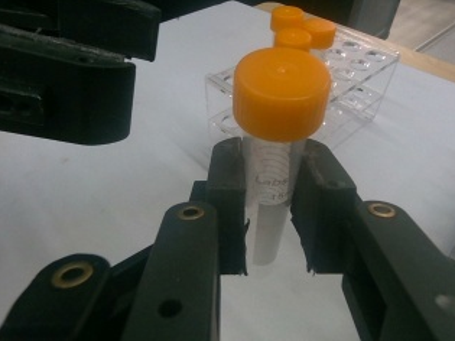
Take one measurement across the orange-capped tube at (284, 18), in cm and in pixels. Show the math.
Actual size ≈ 2.0 cm
Edge pixels: (272, 18), (304, 18)
Size in pixels = 304 - 272 = 32 px
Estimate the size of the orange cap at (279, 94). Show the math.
Actual size ≈ 1.8 cm
Edge pixels: (233, 94), (328, 94)
Size in pixels = 328 - 233 = 95 px
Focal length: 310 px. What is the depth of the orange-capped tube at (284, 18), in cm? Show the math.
Depth = focal length · actual size / size in pixels = 310 · 2.0 / 32 = 19.4 cm
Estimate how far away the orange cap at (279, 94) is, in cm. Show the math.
Depth = focal length · actual size / size in pixels = 310 · 1.8 / 95 = 5.9 cm
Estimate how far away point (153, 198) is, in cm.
24.3
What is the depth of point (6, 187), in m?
0.25
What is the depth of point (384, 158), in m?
0.28
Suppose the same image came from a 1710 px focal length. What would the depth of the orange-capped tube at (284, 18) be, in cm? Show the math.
Depth = focal length · actual size / size in pixels = 1710 · 2.0 / 32 = 106.9 cm
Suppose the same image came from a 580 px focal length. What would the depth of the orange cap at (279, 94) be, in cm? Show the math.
Depth = focal length · actual size / size in pixels = 580 · 1.8 / 95 = 11.0 cm
